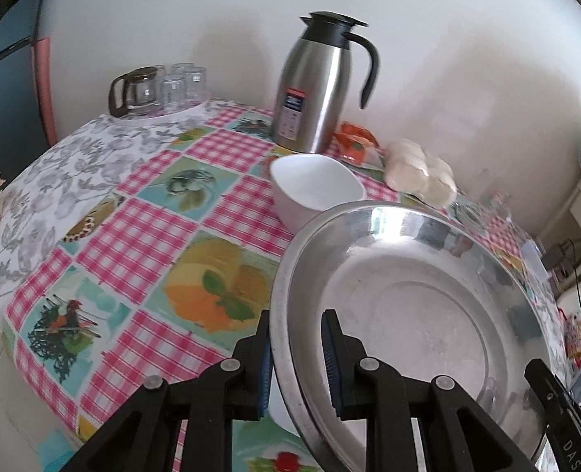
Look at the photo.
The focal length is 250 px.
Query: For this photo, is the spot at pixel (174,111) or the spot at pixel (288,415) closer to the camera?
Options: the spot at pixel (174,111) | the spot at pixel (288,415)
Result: the spot at pixel (288,415)
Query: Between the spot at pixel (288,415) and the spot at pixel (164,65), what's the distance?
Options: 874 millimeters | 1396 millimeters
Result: 874 millimeters
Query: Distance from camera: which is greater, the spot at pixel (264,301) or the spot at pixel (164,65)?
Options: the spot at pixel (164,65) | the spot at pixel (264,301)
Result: the spot at pixel (164,65)
